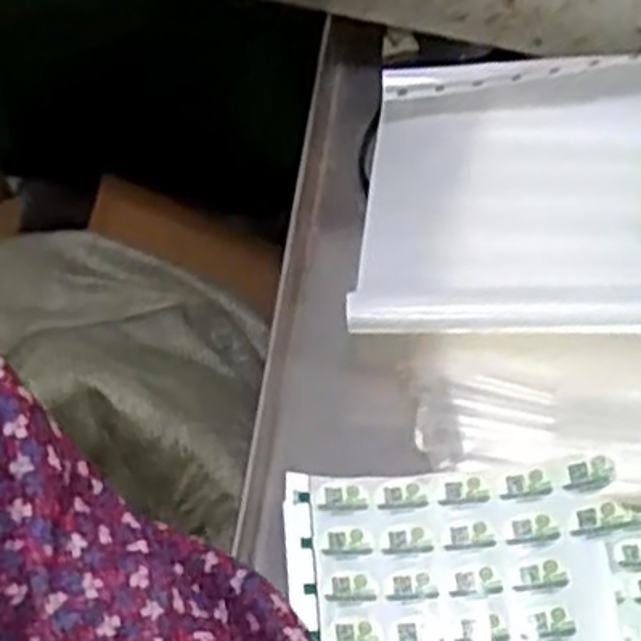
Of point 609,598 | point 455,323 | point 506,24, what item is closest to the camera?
point 609,598

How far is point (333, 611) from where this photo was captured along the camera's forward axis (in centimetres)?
43.0

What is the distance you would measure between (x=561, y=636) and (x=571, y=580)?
0.99 inches

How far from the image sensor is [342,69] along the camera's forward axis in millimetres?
728

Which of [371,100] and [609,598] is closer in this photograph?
[609,598]

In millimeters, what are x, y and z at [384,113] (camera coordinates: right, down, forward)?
(38, -124, 663)

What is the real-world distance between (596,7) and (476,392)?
0.277 meters

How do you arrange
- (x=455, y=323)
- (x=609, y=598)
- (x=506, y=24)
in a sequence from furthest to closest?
(x=506, y=24) > (x=455, y=323) > (x=609, y=598)

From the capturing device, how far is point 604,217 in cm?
57.7

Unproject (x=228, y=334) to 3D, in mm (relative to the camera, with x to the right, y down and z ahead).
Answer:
(-67, 11, 756)

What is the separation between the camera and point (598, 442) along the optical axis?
19.55 inches

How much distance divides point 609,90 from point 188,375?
298 millimetres

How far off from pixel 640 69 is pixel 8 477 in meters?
0.472

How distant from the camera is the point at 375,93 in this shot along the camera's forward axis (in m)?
0.729

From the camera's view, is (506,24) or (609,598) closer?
(609,598)

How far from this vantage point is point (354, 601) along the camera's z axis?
1.426 ft

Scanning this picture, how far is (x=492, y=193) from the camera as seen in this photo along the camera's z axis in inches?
23.07

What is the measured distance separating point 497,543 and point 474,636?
43mm

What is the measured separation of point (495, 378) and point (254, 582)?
203 mm

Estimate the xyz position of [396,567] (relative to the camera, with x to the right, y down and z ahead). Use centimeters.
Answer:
(3.3, 10.9, 44.8)

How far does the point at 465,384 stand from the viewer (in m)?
0.514

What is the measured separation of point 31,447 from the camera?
0.316 meters

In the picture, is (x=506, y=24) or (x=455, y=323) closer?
(x=455, y=323)
